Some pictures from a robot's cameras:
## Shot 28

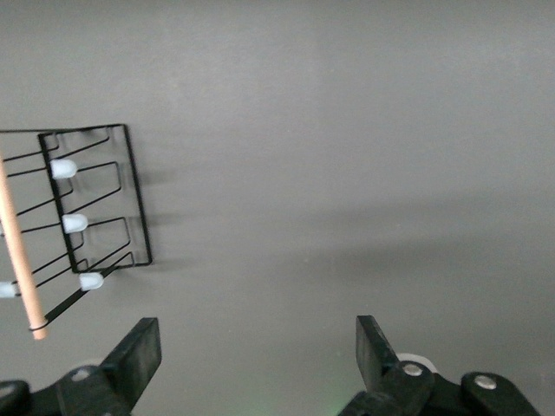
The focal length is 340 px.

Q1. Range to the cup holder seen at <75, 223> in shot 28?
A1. approximately 0.382 m

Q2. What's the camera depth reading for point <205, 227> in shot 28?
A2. approximately 0.535 m

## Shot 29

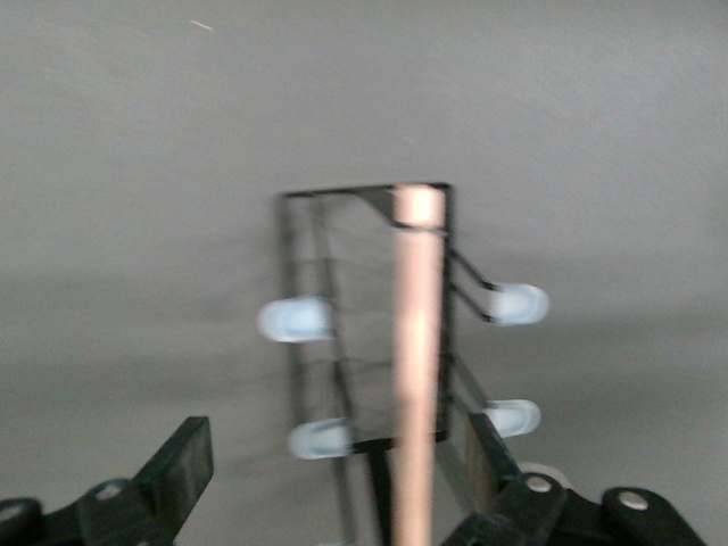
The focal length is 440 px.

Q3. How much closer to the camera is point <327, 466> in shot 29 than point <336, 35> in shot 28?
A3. 0.073 m

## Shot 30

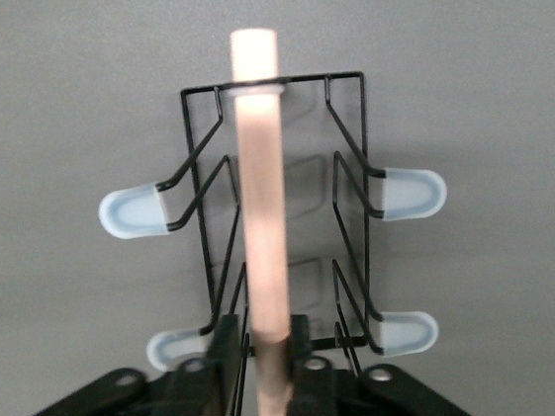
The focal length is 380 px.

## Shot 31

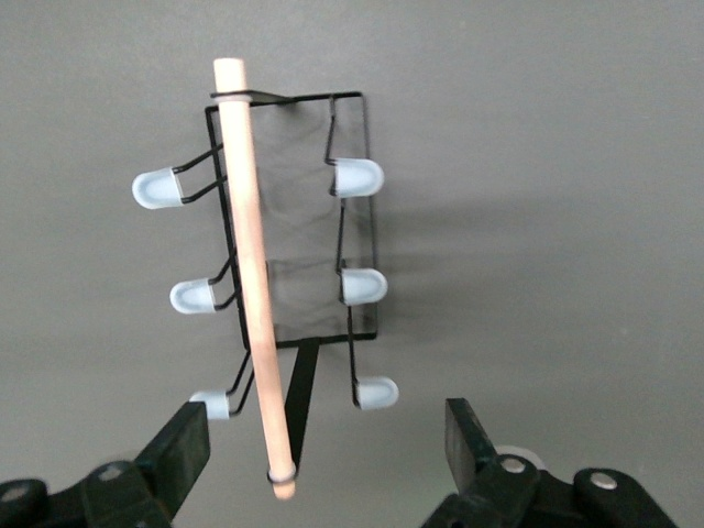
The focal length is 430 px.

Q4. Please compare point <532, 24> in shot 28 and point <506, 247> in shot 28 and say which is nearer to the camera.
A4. point <532, 24> in shot 28

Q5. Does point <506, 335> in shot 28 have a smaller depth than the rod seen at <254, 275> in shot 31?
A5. nope

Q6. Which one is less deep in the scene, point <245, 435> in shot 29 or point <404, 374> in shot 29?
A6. point <404, 374> in shot 29

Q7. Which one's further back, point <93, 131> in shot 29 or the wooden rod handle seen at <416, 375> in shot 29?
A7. point <93, 131> in shot 29

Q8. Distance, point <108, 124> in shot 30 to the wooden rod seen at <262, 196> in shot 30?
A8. approximately 0.209 m

